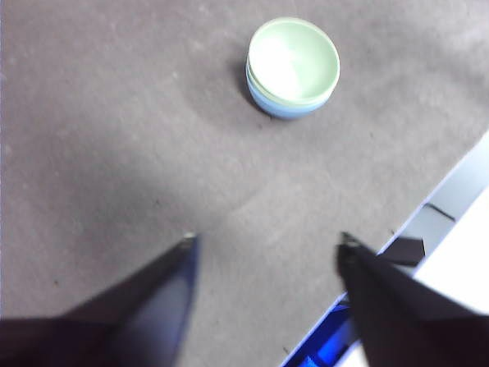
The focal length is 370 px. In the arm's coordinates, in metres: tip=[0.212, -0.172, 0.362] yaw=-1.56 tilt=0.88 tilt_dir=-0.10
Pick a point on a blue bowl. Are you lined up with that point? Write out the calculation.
Blue bowl: pixel (280, 110)
Going straight down, the gripper lands at: (230, 340)
Offset right in the image ≈ 0.059 m
Offset up in the image ≈ 0.310 m
Image right, in the arm's axes = (cos(yaw), sin(yaw)) = (cos(-1.56), sin(-1.56)) = (0.011, -1.000)
Image up, in the arm's axes = (-sin(yaw), cos(yaw)) = (1.000, 0.011)
Move = offset right * image right + offset up * image up = 0.059 * (0.011, -1.000) + 0.310 * (1.000, 0.011) = (0.311, -0.056) m
New position = tip + move = (0.212, -0.172) + (0.311, -0.056) = (0.523, -0.228) m
Length of the move = sqrt(0.311^2 + (-0.056)^2) = 0.316 m
Lined up (within 0.02 m)? 0.316 >= 0.02, so no
